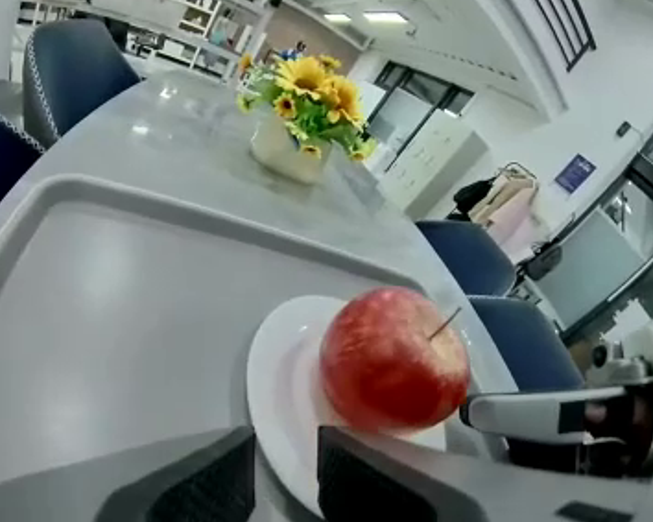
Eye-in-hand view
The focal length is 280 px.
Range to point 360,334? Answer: 127 mm
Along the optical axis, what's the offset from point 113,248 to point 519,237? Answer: 2899 mm
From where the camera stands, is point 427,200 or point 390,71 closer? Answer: point 427,200
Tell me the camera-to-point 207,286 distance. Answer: 168 mm
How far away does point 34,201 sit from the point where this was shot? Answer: 113 mm
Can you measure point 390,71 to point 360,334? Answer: 7821 mm
